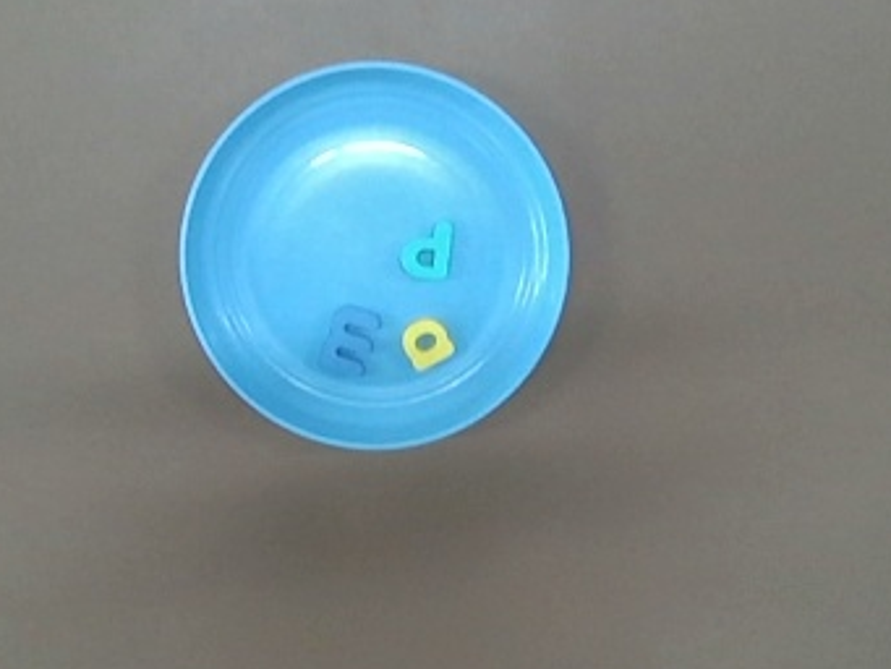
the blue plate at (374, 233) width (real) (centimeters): 19.7
